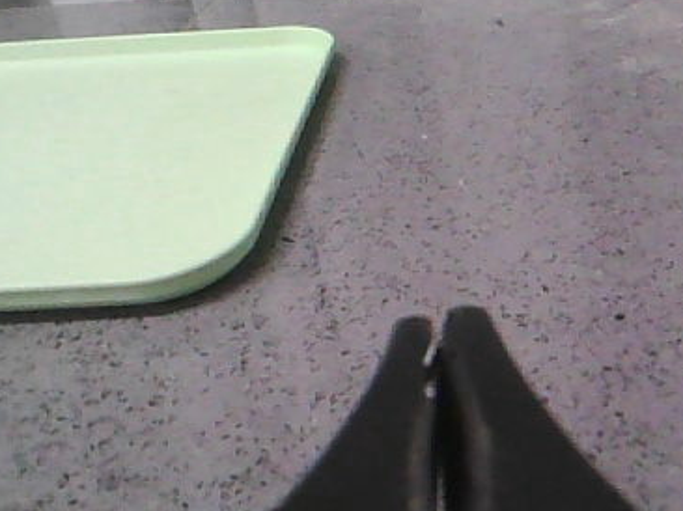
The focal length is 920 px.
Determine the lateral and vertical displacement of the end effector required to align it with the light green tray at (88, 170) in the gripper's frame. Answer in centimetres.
Left 15.5 cm, down 8.5 cm.

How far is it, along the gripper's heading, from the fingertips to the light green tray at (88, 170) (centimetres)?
About 26.9 cm.

